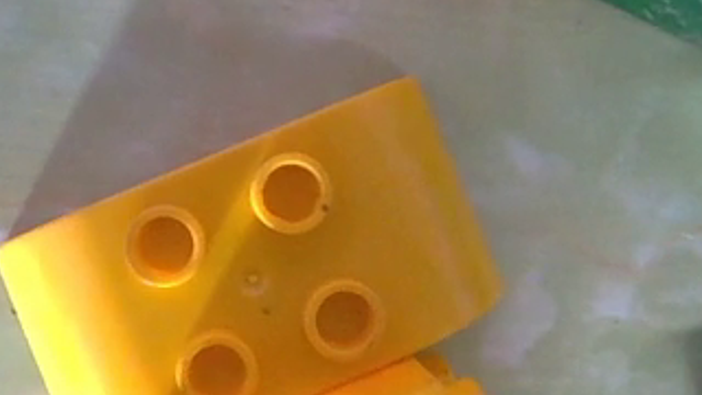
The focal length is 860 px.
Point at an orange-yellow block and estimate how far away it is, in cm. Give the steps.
Pixel: (297, 262)
Edges: (41, 367), (463, 193)
Size in pixels = √((463 - 41)² + (367 - 193)²) = 456 px
Real size ≈ 5.8 cm
Distance = focal length × real size / size in pixels = 860 × 5.8 / 456 = 10.9 cm
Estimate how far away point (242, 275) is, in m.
0.10
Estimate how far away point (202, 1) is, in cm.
12.4
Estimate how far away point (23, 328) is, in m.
0.12
